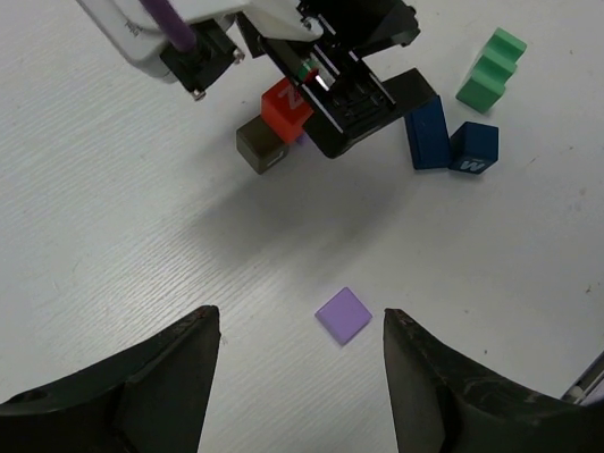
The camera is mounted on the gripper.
<question>Which side of the blue block at x=474, y=143, right or left in the camera view, faces away from the lilac block at x=344, y=315? Return JSON.</question>
<answer>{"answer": "right"}</answer>
<question>Which image direction, left or right, takes a centred tool toward the blue block at x=474, y=143? Return JSON.</question>
<answer>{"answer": "right"}</answer>
